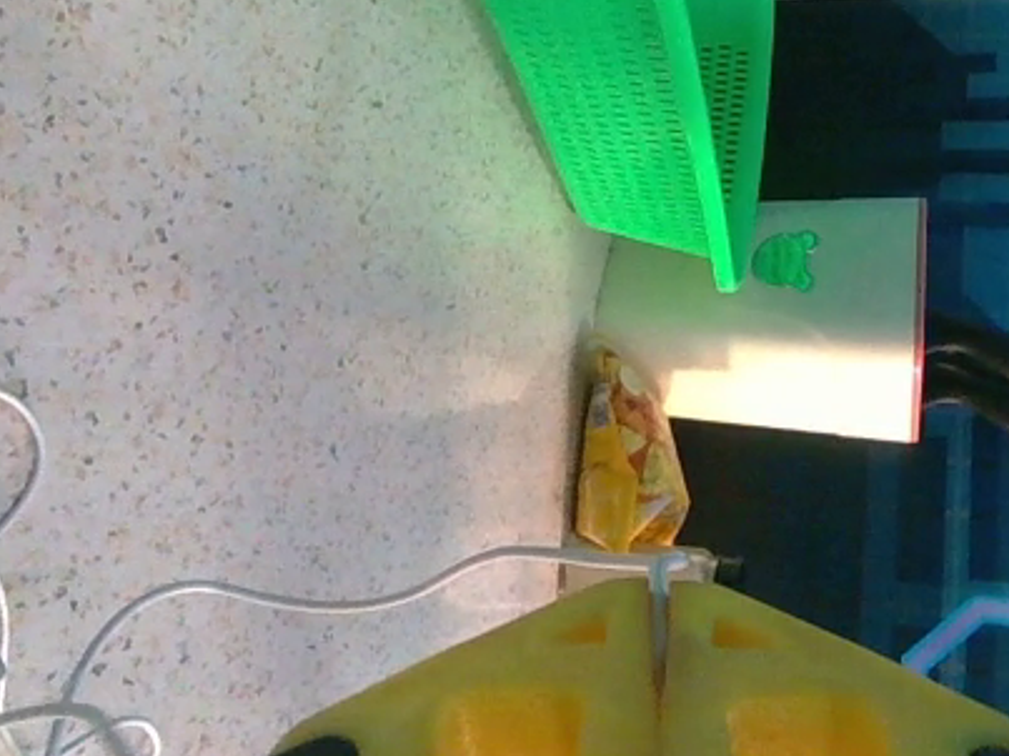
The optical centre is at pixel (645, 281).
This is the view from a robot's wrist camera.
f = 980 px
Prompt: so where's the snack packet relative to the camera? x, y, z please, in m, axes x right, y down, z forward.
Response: [-0.008, 0.115, 0.561]

